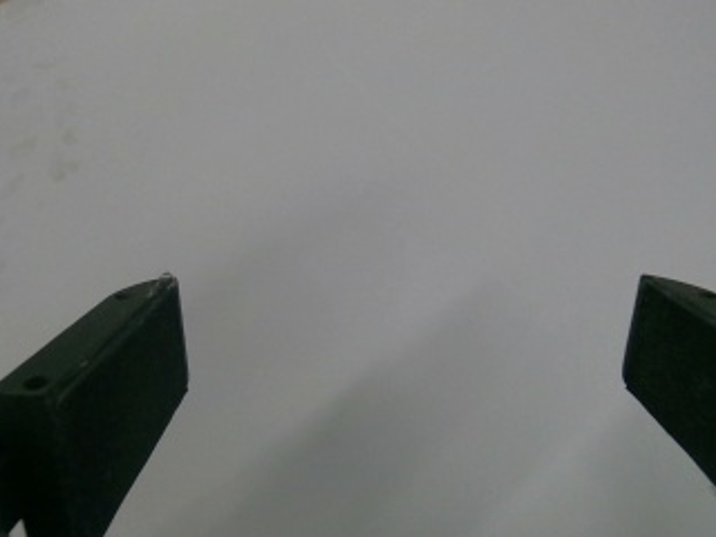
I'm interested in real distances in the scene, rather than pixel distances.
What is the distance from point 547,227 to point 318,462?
0.378 feet

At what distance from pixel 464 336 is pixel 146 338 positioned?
0.10 m

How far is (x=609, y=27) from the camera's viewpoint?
0.821 ft

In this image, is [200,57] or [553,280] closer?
[553,280]

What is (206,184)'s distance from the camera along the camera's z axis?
0.20m

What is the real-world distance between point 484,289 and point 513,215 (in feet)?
0.12

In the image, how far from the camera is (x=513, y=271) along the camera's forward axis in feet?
0.56

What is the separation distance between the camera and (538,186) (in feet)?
0.63

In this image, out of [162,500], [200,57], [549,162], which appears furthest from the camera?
[200,57]

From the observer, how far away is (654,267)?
6.59 inches

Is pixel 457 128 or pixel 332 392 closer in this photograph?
pixel 332 392

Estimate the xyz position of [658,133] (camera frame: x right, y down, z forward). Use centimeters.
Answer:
(12.7, -5.7, 20.5)

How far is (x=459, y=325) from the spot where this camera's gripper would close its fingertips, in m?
0.05

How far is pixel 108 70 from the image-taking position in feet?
0.84

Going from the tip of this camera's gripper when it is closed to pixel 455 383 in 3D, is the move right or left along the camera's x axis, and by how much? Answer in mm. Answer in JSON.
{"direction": "right", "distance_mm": 21}

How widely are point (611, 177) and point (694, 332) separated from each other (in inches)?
5.13

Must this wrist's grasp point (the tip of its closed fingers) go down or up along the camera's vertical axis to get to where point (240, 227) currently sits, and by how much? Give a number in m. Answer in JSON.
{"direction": "up", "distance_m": 0.024}

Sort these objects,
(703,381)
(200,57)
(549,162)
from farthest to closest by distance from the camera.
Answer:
(200,57) > (549,162) > (703,381)

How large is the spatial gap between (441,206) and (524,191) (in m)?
0.03

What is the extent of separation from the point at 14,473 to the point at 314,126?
7.28 inches

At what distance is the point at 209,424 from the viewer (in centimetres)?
14.6

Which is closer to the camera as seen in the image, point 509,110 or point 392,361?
point 392,361

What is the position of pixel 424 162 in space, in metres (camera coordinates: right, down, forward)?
(0.027, -0.044, 0.203)

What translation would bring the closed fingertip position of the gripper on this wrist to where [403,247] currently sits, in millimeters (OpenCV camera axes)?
(9, -15, 65)

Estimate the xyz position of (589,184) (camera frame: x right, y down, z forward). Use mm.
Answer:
(91, -33, 191)

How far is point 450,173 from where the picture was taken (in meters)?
0.20

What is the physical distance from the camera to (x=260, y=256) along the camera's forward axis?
18.0cm
